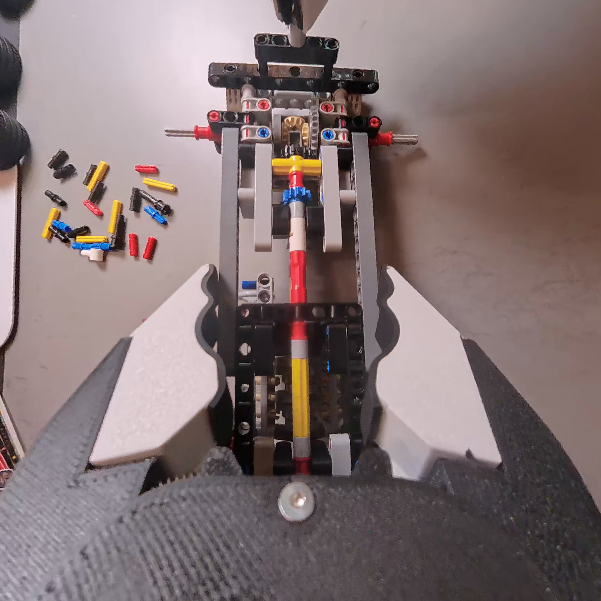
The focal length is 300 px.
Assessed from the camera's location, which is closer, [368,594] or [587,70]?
[368,594]

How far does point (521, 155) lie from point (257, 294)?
0.524 ft

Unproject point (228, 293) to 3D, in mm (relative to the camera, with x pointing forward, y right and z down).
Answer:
(135, -32, -3)

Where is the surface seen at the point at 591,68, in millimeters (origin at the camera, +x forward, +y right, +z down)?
(154, 149, -119)

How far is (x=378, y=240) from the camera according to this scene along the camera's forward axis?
0.179 m

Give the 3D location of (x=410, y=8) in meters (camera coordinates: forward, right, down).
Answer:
(0.170, 0.063, -0.167)

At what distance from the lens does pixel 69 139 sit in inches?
8.62

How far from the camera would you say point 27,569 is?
0.046 meters

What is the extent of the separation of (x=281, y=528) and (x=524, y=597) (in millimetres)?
34

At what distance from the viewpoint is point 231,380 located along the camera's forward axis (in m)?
0.136

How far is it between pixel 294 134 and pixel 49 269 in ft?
0.687

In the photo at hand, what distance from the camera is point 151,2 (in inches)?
7.94

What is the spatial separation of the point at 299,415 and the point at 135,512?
83mm

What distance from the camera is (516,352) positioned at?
0.545 feet

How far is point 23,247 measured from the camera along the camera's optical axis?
231 mm

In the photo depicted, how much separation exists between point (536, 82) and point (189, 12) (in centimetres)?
21.7

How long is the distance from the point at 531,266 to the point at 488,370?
0.117 m

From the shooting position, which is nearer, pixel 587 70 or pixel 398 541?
pixel 398 541

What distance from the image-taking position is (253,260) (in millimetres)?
195

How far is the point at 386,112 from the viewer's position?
0.175 m
